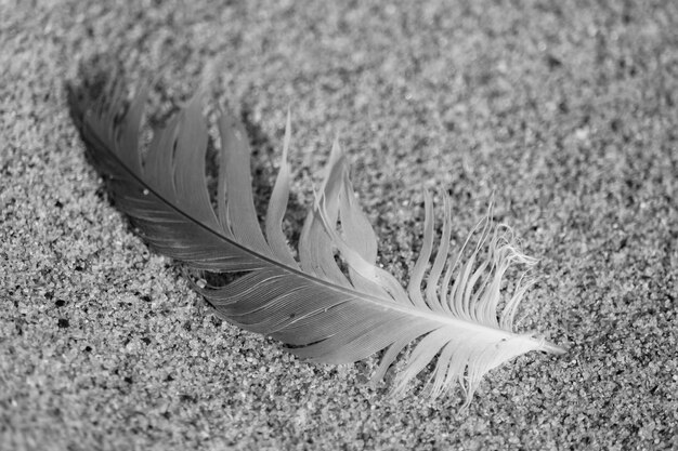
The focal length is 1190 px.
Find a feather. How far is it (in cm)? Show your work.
Pixel: (316, 274)
Opposite edges: (74, 118), (563, 352)
Apparent size = √((563 − 74)² + (352 − 118)²) = 542 px
Actual size ≈ 9.8 cm
Depth = focal length × actual size ÷ apparent size = 1190 × 9.8 ÷ 542 = 21.5 cm
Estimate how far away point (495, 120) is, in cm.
24.8
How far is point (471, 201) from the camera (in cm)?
23.7
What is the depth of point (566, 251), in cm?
23.1
